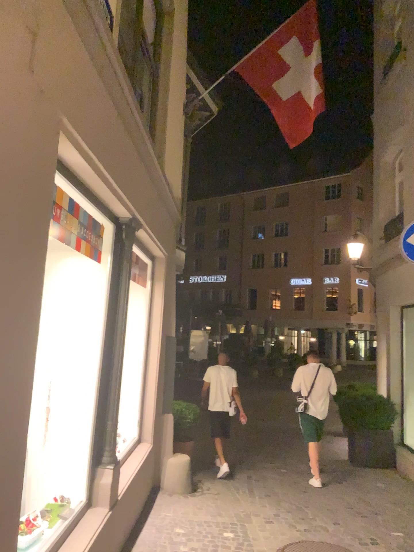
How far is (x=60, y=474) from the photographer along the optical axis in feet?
11.4

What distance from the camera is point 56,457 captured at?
3504 millimetres

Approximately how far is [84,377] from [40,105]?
91.2 inches

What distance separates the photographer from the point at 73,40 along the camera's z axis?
6.82 ft

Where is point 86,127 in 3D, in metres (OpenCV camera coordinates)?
(-0.63, -0.75, 2.44)

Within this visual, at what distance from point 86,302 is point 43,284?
372mm

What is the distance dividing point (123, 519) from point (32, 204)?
3.21 meters

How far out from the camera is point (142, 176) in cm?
380

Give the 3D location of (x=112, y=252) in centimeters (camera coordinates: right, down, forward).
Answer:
(-77, -15, 378)

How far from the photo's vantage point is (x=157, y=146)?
4.38 meters

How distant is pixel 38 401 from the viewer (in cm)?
353

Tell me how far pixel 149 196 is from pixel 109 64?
1701mm

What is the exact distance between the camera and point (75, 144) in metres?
2.29

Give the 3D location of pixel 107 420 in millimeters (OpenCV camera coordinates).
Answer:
(-780, 1194, 3660)

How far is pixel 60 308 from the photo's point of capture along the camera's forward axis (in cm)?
364

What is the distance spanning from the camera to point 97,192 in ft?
9.79
